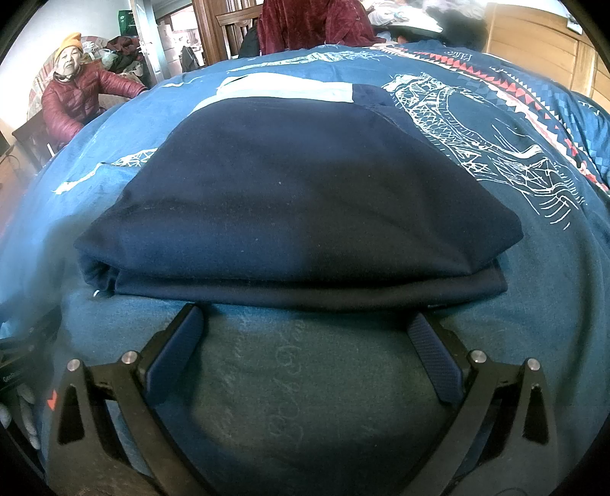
Between point x=243, y=233 and point x=249, y=73, the more distant from the lens is point x=249, y=73.
The camera depth at point x=303, y=53 is 27.4 inches.
The distance between the lens and point x=136, y=106 is 17.5 inches.
Looking through the camera, point x=411, y=383 is about 2.9 inches away.
